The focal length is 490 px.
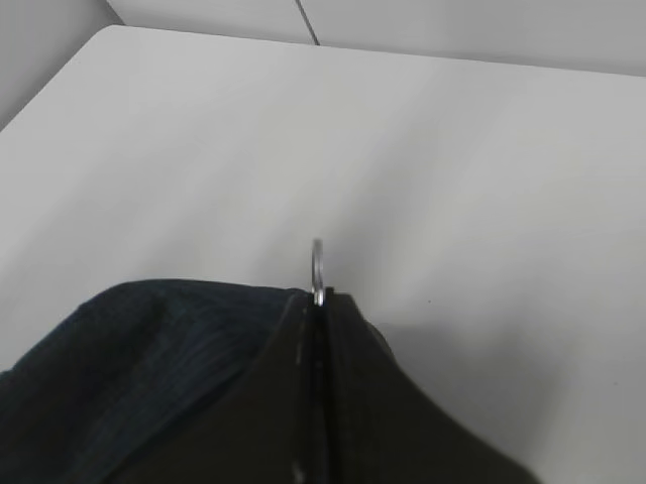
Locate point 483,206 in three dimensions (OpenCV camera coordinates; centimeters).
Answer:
(10.0, -1.1, 31.2)

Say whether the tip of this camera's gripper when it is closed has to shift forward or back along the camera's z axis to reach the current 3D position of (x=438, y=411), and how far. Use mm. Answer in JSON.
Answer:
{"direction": "back", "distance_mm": 49}

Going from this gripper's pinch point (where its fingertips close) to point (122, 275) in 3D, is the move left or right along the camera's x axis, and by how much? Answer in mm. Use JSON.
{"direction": "left", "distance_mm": 164}

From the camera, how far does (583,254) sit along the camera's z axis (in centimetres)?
27.2

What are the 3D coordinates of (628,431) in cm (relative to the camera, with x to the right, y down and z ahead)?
(13.6, 9.3, 22.3)

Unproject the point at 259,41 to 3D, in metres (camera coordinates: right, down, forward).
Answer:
(-0.068, -0.189, 0.517)

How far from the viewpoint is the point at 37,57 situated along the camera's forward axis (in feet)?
2.15

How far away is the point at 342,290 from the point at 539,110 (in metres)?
0.18

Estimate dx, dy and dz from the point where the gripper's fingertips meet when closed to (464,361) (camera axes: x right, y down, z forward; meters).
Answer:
(0.076, 0.049, 0.147)

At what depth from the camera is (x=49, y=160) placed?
556mm

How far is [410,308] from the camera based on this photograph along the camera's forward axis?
296 millimetres

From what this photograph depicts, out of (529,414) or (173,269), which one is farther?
(173,269)

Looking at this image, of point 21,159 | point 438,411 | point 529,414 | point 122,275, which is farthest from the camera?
point 21,159

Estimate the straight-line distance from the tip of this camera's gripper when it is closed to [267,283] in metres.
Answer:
0.23

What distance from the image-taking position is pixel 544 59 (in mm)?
343

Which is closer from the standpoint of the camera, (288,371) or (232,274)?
(288,371)

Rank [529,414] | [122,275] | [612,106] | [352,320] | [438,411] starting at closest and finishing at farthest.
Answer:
[438,411] → [352,320] → [529,414] → [612,106] → [122,275]

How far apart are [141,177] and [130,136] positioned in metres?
0.07

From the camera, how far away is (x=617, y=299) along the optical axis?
25.3 centimetres

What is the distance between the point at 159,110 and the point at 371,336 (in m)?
0.48

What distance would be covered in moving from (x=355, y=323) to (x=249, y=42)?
1.578 feet

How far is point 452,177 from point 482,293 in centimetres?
8.6

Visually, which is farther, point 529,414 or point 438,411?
point 529,414

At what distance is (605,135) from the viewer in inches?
11.94

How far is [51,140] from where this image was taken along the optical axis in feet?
1.90

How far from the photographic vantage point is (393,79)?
0.41 metres

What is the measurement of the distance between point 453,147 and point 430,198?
4.3 centimetres
